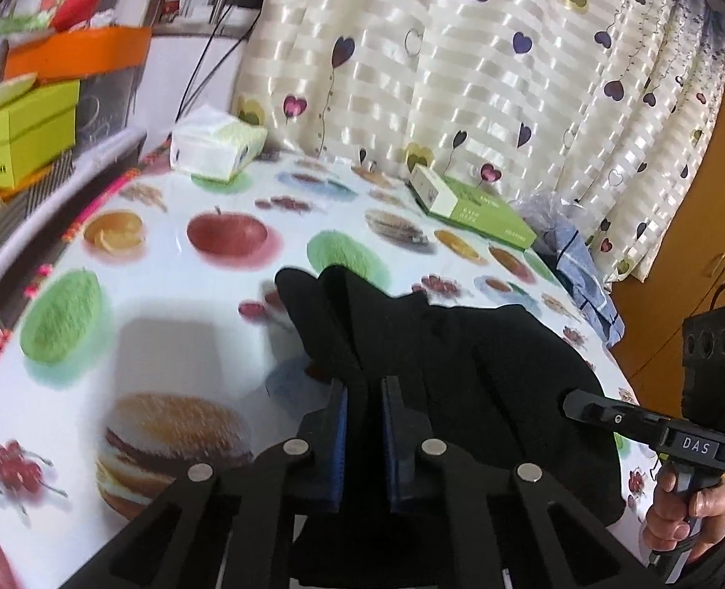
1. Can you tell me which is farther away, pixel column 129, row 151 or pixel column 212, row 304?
pixel column 129, row 151
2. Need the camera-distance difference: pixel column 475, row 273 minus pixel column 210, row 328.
8.1 inches
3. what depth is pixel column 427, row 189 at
20.0 inches
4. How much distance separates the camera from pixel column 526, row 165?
25.5 inches
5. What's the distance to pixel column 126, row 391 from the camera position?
5.5 inches
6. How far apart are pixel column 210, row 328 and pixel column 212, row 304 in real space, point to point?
0.9 inches
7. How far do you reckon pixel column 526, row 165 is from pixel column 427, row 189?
13.9 inches
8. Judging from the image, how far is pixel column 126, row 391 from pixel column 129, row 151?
20.1 inches
